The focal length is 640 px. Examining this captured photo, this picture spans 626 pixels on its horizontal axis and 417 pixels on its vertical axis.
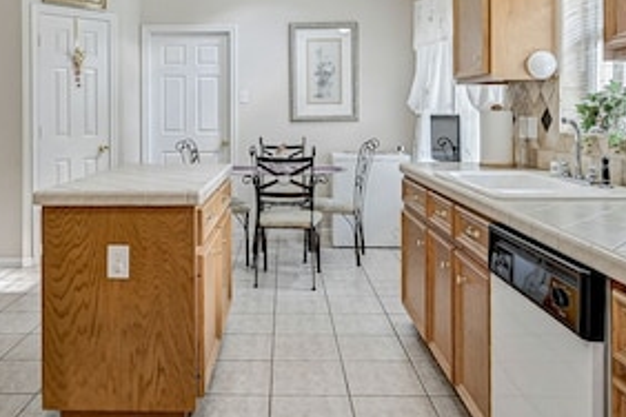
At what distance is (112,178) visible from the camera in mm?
2673

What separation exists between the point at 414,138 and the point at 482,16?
3.09 m

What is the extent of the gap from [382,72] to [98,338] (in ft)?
14.7

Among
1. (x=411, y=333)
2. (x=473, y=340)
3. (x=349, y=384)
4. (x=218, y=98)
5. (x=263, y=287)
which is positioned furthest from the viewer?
(x=218, y=98)

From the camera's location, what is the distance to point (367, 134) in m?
6.27

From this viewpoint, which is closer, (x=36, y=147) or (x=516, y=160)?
(x=516, y=160)

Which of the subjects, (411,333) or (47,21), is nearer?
(411,333)

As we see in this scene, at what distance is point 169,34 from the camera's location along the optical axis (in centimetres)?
593

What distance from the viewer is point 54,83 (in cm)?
478

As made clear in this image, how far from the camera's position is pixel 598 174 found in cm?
270

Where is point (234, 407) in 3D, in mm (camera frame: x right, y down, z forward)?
(-331, 785, 2664)

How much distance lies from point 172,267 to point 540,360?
125 cm

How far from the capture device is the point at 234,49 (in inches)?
236

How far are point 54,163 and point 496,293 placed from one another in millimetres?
3840

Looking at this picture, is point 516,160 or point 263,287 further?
point 263,287

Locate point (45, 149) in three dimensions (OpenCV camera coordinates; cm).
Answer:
(-210, -46, 476)

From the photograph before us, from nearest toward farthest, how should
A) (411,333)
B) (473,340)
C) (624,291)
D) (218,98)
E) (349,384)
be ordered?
1. (624,291)
2. (473,340)
3. (349,384)
4. (411,333)
5. (218,98)

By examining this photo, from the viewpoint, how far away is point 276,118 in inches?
243

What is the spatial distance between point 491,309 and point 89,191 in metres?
1.42

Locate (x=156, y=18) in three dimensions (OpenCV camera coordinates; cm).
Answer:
(-154, -186, 593)

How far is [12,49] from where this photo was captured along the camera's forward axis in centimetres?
452

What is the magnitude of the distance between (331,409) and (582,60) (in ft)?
6.34

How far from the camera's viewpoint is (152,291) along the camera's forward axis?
7.67 feet
